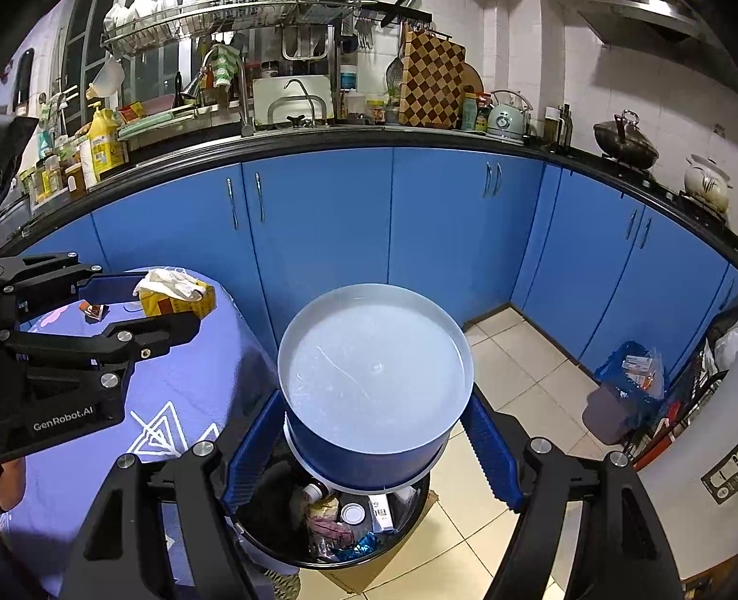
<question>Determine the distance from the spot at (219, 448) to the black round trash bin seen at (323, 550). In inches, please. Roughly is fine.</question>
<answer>Straight line: 18 inches.</answer>
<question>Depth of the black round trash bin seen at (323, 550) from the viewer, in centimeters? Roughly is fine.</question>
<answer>I'd estimate 34 centimeters.</answer>
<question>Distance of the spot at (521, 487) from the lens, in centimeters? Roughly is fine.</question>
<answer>I'd estimate 6 centimeters.</answer>
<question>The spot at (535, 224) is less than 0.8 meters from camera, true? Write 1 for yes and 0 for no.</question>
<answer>0</answer>
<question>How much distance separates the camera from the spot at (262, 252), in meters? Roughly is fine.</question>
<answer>The spot at (262, 252) sits about 0.67 meters away.</answer>
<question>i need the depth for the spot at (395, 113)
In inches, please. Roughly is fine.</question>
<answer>Depth: 40 inches.</answer>
